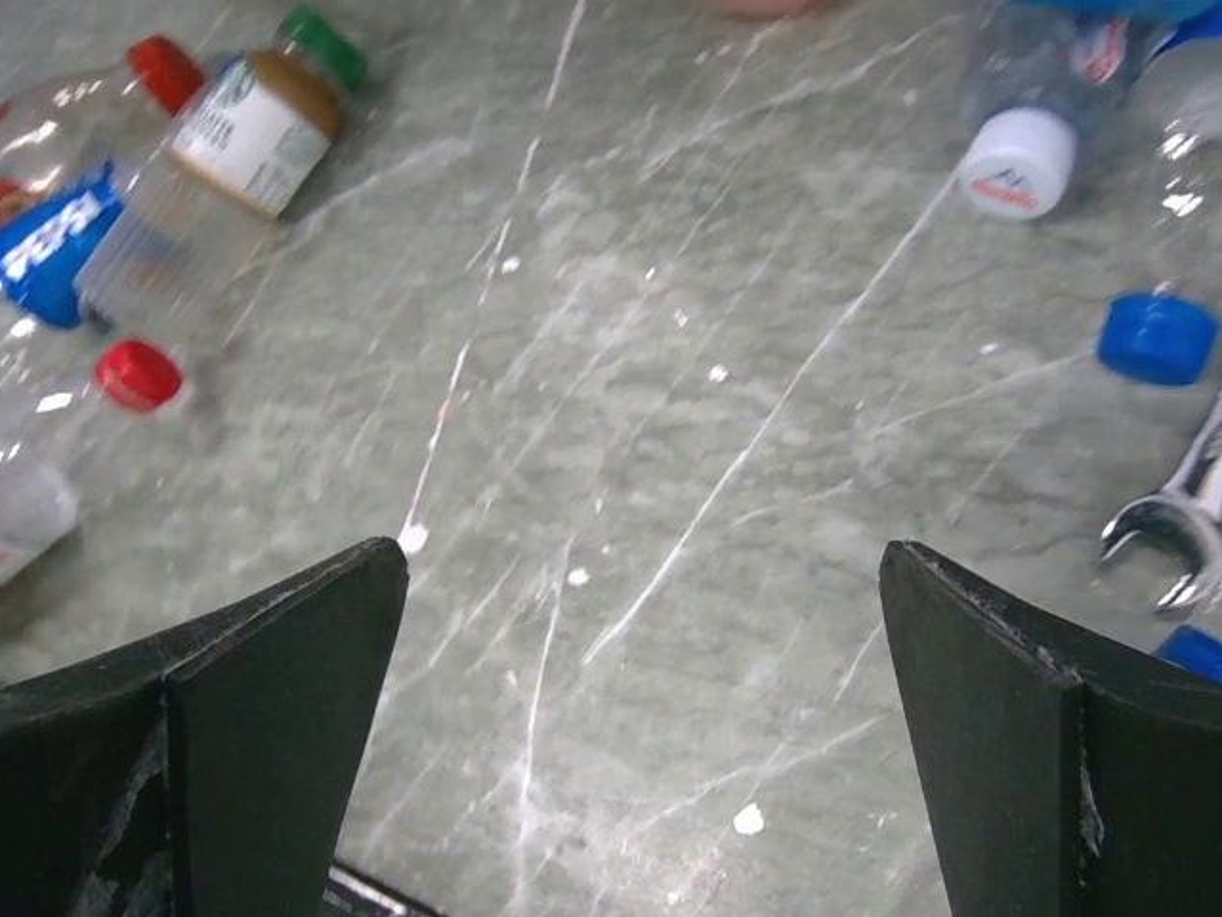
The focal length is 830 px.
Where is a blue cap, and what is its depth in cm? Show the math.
Location: (1156, 342)
Edges: (1144, 380), (1171, 297)
Span in the image = sqrt((1171 - 1144)^2 + (380 - 297)^2) = 87 px
Actual span: about 2.6 cm
Depth = focal length * actual span / span in the image = 830 * 2.6 / 87 = 24.8 cm
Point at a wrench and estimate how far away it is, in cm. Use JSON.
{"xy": [1179, 516], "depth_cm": 25.2}
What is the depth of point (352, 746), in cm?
12.8
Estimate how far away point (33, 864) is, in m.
0.07
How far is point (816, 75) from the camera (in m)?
0.34
